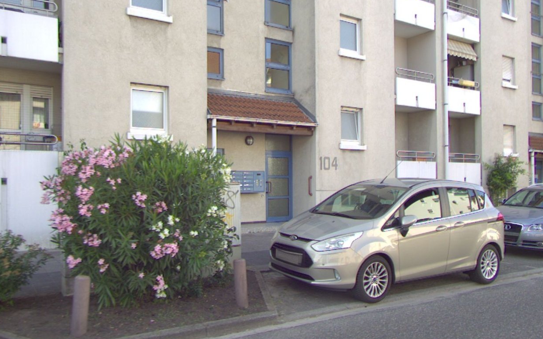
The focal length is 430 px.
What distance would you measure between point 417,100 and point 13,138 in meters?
12.9

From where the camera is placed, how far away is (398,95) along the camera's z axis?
50.5 feet

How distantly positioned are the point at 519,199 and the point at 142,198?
10.5 metres

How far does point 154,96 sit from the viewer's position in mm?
10269

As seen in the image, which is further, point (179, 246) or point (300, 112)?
point (300, 112)

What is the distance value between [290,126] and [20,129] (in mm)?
7060

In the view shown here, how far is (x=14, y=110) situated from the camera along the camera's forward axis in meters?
9.58

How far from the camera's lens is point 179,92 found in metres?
10.4

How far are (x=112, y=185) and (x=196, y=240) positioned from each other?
117cm

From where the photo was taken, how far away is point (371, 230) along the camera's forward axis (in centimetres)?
590

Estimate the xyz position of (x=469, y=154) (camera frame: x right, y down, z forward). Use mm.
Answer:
(8097, -603, 19077)

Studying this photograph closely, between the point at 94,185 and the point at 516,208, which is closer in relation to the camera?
the point at 94,185

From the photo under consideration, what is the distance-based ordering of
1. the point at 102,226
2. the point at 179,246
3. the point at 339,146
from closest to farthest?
the point at 102,226, the point at 179,246, the point at 339,146

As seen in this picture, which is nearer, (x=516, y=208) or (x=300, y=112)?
(x=516, y=208)

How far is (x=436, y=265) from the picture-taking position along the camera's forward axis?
6.54m

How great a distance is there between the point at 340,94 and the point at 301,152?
2133 mm

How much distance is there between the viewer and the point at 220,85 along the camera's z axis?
485 inches

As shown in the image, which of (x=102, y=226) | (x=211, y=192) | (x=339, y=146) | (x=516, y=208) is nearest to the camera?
(x=102, y=226)

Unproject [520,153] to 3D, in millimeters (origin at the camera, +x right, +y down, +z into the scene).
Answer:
(11695, -692, 22204)

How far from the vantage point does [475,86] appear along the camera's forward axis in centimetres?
1833

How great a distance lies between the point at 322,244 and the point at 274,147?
8097 millimetres

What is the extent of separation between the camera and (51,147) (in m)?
8.94

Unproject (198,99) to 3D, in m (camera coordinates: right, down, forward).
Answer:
(-1.84, -1.70, 10.73)
